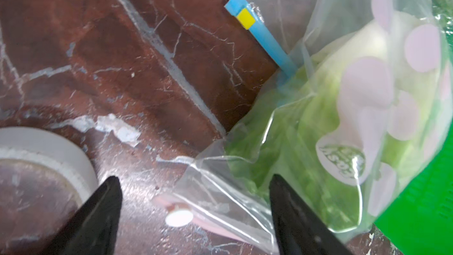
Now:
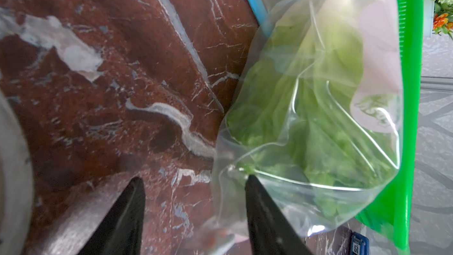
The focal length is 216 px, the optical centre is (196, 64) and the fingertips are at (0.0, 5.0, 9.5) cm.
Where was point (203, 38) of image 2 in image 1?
[222, 103]
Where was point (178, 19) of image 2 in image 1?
[197, 94]
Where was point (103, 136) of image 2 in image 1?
[142, 178]
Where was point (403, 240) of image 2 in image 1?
out of view
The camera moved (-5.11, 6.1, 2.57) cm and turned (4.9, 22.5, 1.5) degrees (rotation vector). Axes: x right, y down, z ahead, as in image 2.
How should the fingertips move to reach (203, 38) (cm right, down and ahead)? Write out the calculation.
Match in image 1: (222, 103)
Lens distortion: small
Corrected for the turn = (222, 103) rotated by (-4.9, -22.5, -1.5) degrees = (137, 125)
Parallax in y = 125 - 38 = 87 px
Pixels from centre = 125 - 64 = 61 px
Depth = (focal length · move down - pixels from centre · move ahead) / parallax = (216 · 6.1 - 61 · 2.57) / 87 = (1317.6 - 156.77) / 87 = 1160.83 / 87 = 13.3 cm
Right of the camera = (x - centre x) · depth / focal length = (203 - 196) · 13.3 / 216 = 0.4 cm
Down from the camera = (y - centre y) · depth / focal length = (38 - 64) · 13.3 / 216 = -1.6 cm
From the fingertips = (right, down, depth) - fingertips = (0.4, -1.6, 13.3) - (0.0, 5.0, 9.5) = (0.4, -6.6, 3.8) cm
Would closing now pinch that exact spot? no
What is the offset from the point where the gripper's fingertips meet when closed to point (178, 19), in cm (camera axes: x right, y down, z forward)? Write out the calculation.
Match in image 1: (197, 94)
Lens distortion: small
Corrected for the turn = (197, 94) rotated by (-4.9, -22.5, -1.5) degrees = (108, 118)
Parallax in y = 118 - 19 = 99 px
Pixels from centre = 118 - 64 = 54 px
Depth = (focal length · move down - pixels from centre · move ahead) / parallax = (216 · 6.1 - 54 · 2.57) / 99 = (1317.6 - 138.78) / 99 = 1178.82 / 99 = 11.9 cm
Right of the camera ≈ -1.0 cm
Down from the camera ≈ -2.3 cm
From the fingertips = (right, down, depth) - fingertips = (-1.0, -2.3, 11.9) - (0.0, 5.0, 9.5) = (-1.0, -7.3, 2.4) cm
Would closing now pinch that exact spot? no
